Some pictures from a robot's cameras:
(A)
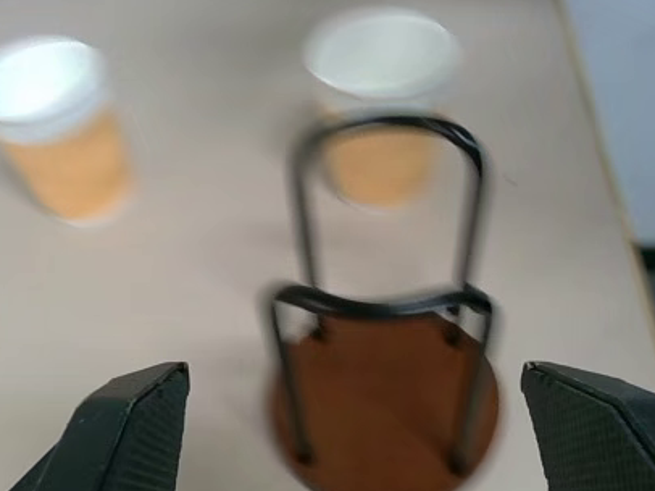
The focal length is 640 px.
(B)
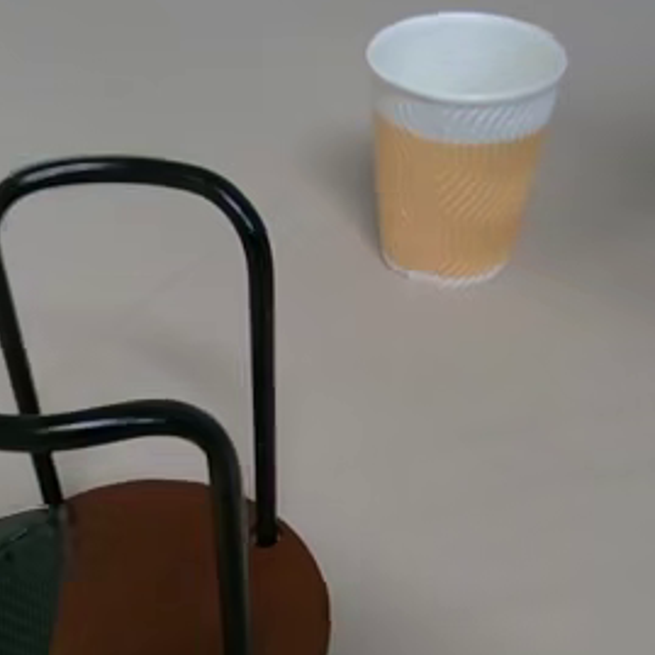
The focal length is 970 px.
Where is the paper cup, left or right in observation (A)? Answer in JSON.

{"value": "left"}

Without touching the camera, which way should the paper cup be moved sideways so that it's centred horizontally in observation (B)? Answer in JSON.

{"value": "left"}

